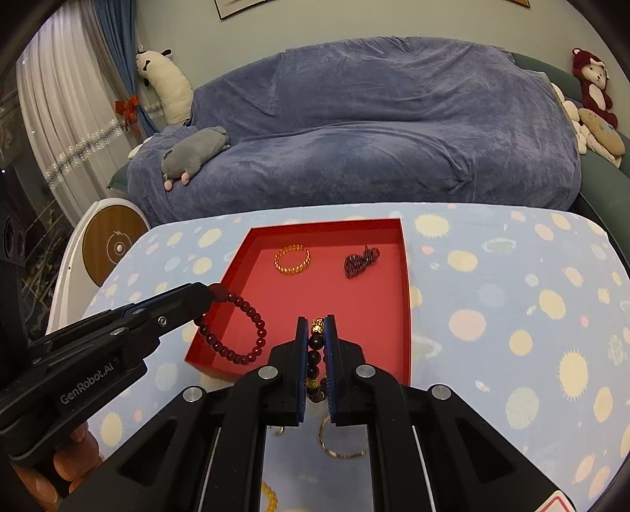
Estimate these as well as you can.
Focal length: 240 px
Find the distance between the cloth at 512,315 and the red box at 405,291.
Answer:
Approx. 153 millimetres
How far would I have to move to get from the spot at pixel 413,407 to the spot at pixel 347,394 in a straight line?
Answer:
Approx. 23 millimetres
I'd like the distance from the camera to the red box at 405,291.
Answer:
Approx. 259 millimetres
